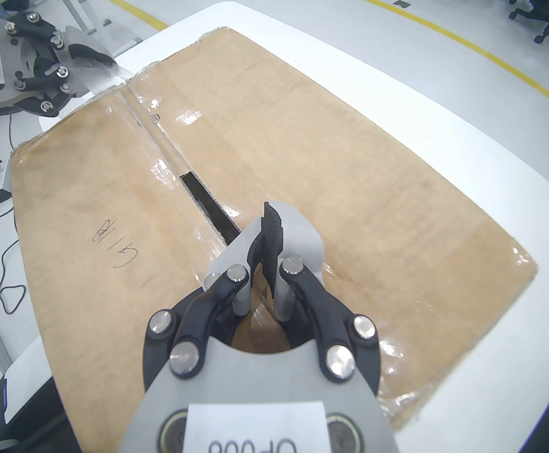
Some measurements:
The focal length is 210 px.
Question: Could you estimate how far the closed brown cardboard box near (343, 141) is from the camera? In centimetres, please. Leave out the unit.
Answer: 13.9

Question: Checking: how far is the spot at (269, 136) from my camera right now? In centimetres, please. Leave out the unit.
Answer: 14.6

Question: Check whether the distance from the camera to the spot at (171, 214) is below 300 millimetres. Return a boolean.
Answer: True

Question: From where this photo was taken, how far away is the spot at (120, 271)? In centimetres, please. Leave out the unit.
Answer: 11.8

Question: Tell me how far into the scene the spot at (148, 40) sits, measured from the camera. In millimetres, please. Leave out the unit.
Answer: 502

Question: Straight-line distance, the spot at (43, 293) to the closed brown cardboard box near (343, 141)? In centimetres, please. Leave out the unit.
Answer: 21.4

